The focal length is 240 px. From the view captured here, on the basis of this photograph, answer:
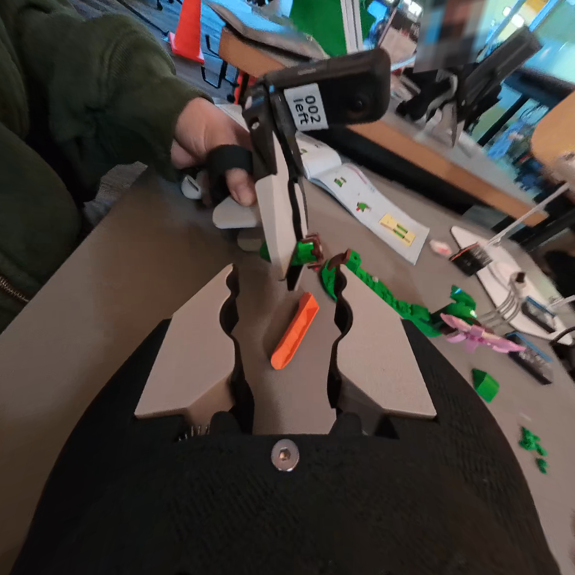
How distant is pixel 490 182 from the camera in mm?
498

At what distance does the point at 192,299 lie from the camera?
4.05 inches

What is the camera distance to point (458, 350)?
0.269m

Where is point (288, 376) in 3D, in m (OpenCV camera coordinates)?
(0.001, 0.065, 0.176)

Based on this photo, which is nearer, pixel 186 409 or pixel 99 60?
pixel 186 409

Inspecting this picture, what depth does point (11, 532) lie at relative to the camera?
0.095m

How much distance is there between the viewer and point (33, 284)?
0.492 ft

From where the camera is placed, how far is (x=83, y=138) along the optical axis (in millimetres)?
194

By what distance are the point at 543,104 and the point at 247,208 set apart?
276.0cm

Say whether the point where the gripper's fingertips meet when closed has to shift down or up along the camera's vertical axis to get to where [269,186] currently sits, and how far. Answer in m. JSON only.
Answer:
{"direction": "up", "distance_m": 0.049}

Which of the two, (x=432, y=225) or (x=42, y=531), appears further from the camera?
(x=432, y=225)

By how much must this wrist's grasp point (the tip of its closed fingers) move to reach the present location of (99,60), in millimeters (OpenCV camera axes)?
(-126, -140, 10)

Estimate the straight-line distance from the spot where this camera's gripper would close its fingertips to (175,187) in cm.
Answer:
16.6

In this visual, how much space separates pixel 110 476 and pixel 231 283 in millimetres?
81

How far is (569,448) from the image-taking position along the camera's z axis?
0.813ft

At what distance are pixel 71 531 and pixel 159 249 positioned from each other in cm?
18.0

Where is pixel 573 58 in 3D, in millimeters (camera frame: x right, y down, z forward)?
(4261, -3416, 3599)

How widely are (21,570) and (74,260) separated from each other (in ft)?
0.561

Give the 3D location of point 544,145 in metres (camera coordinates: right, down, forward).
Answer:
(0.378, -0.209, 0.355)

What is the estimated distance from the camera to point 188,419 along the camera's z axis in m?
0.062

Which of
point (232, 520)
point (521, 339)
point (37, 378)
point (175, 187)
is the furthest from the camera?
point (521, 339)

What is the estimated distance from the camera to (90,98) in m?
0.170

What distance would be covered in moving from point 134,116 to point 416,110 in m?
0.568

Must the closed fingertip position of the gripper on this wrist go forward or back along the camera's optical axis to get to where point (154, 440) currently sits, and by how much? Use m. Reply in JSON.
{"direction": "back", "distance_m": 0.097}

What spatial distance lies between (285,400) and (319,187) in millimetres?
300

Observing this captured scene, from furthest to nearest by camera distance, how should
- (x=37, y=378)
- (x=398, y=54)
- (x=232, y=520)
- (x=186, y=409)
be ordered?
(x=398, y=54)
(x=37, y=378)
(x=186, y=409)
(x=232, y=520)

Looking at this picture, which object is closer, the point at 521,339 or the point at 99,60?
the point at 99,60
